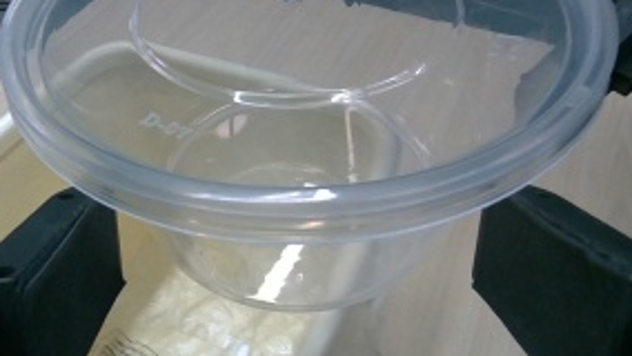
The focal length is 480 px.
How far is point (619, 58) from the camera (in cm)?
10.5
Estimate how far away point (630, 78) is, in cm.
10.6
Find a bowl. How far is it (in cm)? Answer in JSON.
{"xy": [421, 47], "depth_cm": 12.6}
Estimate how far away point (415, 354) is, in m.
0.281
